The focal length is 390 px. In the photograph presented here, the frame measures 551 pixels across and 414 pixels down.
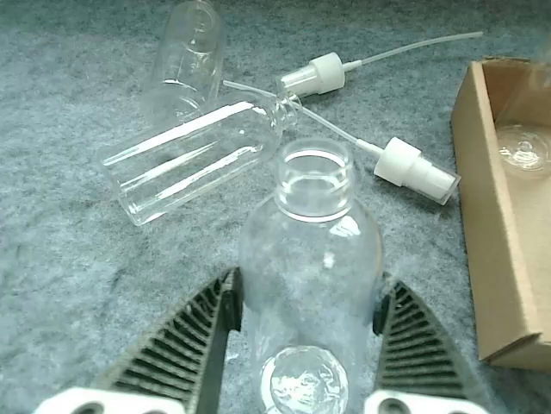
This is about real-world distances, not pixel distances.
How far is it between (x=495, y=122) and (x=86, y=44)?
30.1 centimetres

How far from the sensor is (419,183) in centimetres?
20.9

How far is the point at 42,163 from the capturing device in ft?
0.78

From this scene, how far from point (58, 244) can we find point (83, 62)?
156mm

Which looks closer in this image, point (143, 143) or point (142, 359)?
point (142, 359)

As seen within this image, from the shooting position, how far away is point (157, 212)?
217 mm

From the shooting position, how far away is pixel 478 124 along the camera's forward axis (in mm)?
201

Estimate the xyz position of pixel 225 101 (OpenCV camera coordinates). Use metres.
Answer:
(-0.041, -0.073, 0.266)

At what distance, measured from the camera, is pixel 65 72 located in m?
0.28

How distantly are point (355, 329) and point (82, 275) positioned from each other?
14.6cm

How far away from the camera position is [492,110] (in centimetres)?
24.0

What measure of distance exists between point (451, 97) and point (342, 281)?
0.21 meters

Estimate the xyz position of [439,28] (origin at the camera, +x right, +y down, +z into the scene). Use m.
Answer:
(0.122, -0.141, 0.308)

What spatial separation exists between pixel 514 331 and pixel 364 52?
22.2 centimetres

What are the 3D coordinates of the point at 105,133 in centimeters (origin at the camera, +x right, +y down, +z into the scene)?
(-11.6, -4.8, 25.1)

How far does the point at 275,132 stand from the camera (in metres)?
0.24

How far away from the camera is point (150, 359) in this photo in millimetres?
87

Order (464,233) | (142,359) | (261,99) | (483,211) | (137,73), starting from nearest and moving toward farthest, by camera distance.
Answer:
(142,359)
(483,211)
(464,233)
(261,99)
(137,73)

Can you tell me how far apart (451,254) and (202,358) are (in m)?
0.15

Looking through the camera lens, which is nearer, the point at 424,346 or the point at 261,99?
the point at 424,346

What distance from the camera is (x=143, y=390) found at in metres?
0.08

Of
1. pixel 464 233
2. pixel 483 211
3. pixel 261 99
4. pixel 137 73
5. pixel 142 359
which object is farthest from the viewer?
pixel 137 73
